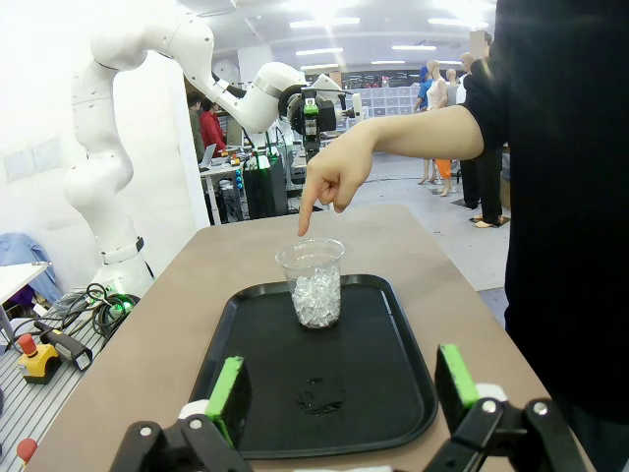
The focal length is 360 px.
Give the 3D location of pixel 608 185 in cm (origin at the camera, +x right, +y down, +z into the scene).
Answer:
(30.0, -6.2, 26.2)

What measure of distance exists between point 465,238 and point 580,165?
9.050 ft

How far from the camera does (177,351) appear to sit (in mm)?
456

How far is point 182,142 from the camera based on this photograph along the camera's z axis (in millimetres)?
1820

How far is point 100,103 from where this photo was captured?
68.1 centimetres

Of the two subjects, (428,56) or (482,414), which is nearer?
(482,414)

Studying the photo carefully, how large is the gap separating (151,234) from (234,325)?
5.358 feet

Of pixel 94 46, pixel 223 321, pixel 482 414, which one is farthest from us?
pixel 94 46

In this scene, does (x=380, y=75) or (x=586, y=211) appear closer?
(x=586, y=211)

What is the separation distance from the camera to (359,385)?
35.4cm

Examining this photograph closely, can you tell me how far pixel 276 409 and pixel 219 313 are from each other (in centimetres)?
23.4

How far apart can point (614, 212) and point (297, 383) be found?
383 mm

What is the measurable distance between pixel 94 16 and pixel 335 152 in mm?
2044

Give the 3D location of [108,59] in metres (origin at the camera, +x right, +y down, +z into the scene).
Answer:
(-0.434, -0.409, 0.619)

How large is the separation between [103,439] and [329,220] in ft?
2.278

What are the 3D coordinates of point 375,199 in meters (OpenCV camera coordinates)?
(0.821, -0.583, 4.249)

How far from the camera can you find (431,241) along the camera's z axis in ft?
2.225

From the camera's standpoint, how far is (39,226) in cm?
197.2

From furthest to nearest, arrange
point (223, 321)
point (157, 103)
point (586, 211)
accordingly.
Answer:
1. point (157, 103)
2. point (223, 321)
3. point (586, 211)

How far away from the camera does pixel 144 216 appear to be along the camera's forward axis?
187.6cm

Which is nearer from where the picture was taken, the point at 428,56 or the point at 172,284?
the point at 172,284

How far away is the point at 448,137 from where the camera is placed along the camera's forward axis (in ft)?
1.548

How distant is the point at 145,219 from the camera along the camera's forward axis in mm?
1882
